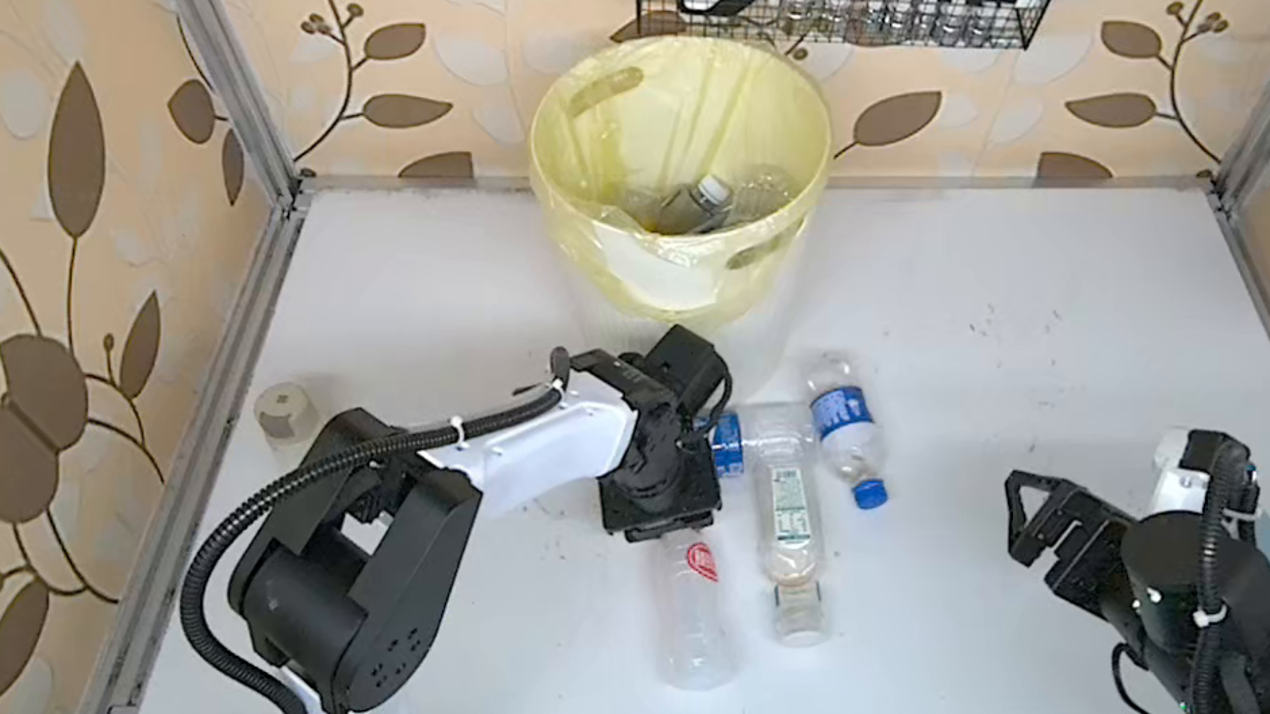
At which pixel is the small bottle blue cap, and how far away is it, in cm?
(844, 421), 95.5 cm
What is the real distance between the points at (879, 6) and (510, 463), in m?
0.55
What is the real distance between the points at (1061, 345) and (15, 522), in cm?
99.5
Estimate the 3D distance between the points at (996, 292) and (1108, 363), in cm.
14.7
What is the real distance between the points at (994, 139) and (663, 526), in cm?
66.4
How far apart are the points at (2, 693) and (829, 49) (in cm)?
97.5
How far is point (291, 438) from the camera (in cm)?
90.9
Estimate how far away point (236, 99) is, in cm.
114.6
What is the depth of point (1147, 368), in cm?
104.7
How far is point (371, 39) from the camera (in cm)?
110.8
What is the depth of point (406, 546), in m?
0.49
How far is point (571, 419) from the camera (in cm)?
62.2
